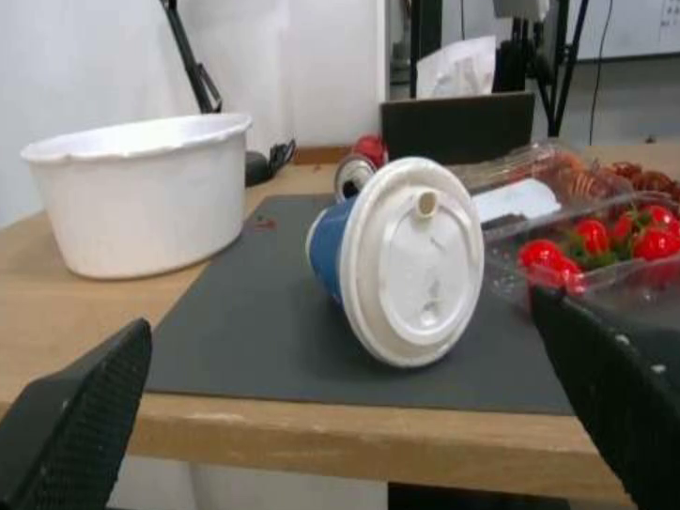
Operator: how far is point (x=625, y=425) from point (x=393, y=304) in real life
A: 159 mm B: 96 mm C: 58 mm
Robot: A
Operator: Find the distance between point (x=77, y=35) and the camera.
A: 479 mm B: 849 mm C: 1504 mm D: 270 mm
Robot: B
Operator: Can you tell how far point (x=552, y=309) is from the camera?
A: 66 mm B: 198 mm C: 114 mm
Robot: C
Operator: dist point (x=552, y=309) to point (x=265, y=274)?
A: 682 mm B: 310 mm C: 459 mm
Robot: B
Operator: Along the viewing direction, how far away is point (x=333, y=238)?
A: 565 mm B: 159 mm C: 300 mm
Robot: C
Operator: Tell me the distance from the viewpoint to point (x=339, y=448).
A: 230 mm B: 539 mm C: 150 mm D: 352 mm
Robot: A
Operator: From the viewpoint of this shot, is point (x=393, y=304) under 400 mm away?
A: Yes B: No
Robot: A
